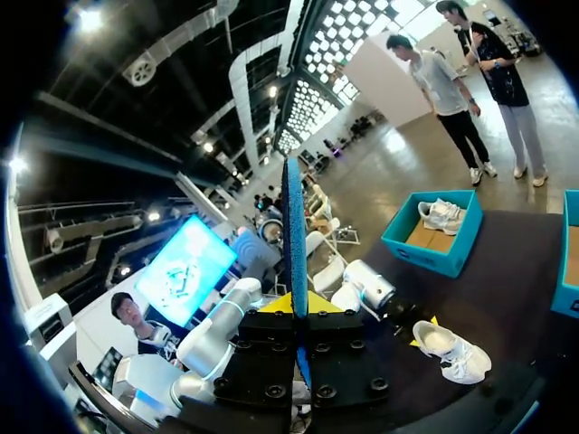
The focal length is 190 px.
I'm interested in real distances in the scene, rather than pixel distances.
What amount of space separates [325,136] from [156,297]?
7.503m

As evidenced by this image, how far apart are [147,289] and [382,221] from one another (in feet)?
10.124

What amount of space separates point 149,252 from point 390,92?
9.430m

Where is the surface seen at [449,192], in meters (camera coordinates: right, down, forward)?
(0.595, -0.123, 0.597)

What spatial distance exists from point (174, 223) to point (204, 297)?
5775 millimetres

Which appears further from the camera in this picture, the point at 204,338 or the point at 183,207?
the point at 183,207

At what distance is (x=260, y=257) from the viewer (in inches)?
127.79

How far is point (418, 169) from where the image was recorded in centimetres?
271.6

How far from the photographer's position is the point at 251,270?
9.394 ft

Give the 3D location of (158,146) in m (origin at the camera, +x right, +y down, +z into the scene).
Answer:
(-4.200, -2.210, 4.073)

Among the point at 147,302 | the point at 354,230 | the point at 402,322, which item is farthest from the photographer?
the point at 354,230

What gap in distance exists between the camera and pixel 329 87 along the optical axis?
225.67 inches

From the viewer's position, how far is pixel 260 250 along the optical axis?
3.271m

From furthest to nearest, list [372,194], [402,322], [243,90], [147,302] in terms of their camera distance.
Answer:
1. [243,90]
2. [372,194]
3. [147,302]
4. [402,322]

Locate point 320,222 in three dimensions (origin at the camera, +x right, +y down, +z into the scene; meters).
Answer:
(0.270, 0.007, 2.791)

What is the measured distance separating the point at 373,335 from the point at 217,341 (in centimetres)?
55.4

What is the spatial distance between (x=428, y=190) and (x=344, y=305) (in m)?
2.377

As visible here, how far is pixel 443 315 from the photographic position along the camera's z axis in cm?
43.3

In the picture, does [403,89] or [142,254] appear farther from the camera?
[142,254]

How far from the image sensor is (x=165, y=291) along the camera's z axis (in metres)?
1.415

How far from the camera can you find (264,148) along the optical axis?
24.391ft

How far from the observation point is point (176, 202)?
19.491 ft
